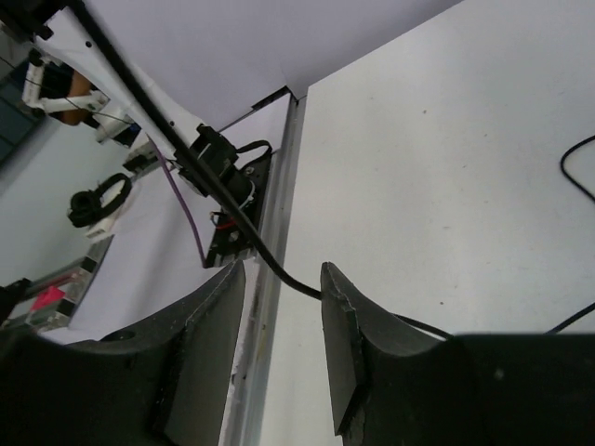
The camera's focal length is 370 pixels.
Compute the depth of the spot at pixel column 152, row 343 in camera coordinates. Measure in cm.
6.5
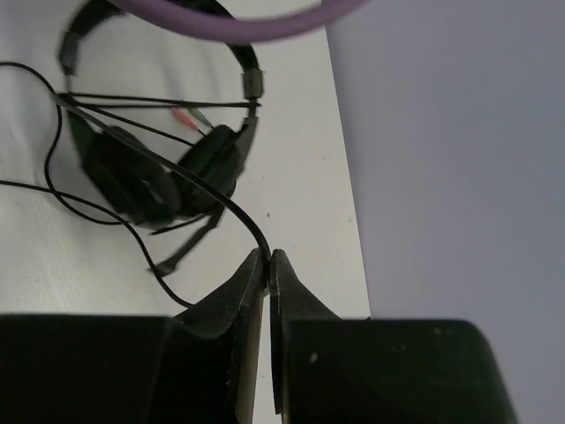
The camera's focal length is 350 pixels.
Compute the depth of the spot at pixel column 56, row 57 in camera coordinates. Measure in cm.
31.9
